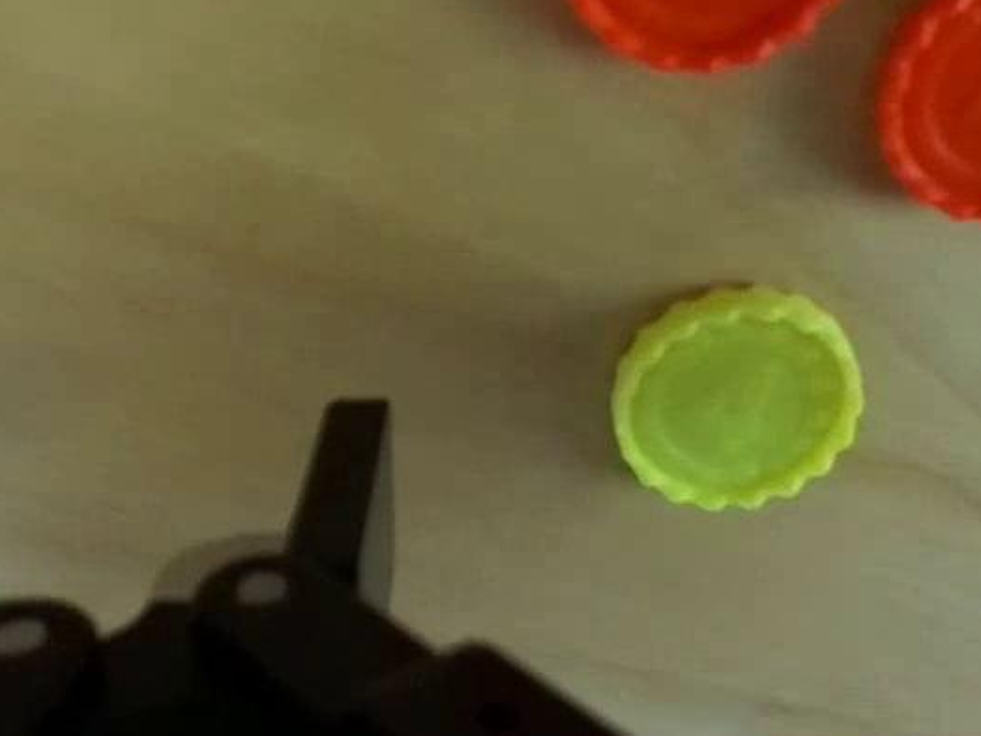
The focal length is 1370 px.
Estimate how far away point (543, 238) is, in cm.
16.7
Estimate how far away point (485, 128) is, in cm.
15.9
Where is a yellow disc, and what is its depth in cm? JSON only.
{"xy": [736, 401], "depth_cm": 17.6}
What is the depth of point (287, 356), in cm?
17.4
